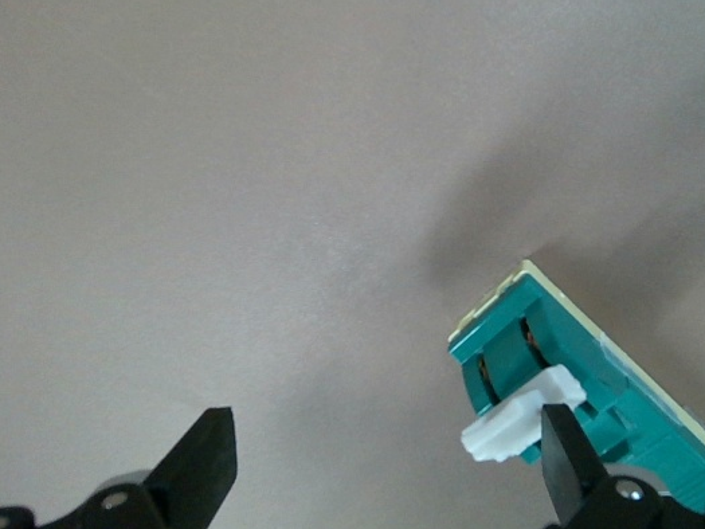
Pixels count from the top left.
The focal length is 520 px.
* **finger alignment to the white lever:** Right 4.1 centimetres, then down 0.4 centimetres.
